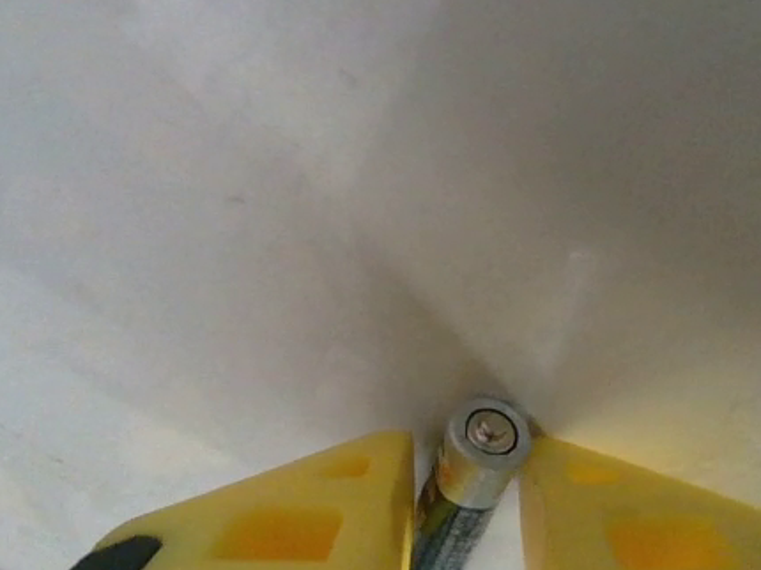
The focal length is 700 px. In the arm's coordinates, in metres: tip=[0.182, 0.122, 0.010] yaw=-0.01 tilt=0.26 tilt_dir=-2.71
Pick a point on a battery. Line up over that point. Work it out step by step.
Battery: pixel (461, 500)
Spot straight below the gripper: (470, 464)
Gap right in the picture ~ 0.001 m
Gap up in the picture ~ 0.004 m
Picture right, in the arm's axes = (cos(yaw), sin(yaw)) = (cos(-0.01), sin(-0.01)) = (1.000, -0.010)
Picture up, in the arm's axes = (-sin(yaw), cos(yaw)) = (0.010, 1.000)
Move = gap right * picture right + gap up * picture up = 0.001 * (1.000, -0.010) + 0.004 * (0.010, 1.000) = (0.001, 0.004) m
New position = tip + move = (0.182, 0.122) + (0.001, 0.004) = (0.183, 0.126) m
Distance to move = sqrt(0.001**2 + 0.004**2) = 0.004 m
Lined up already (within 0.02 m)? 0.004 < 0.02, so yes
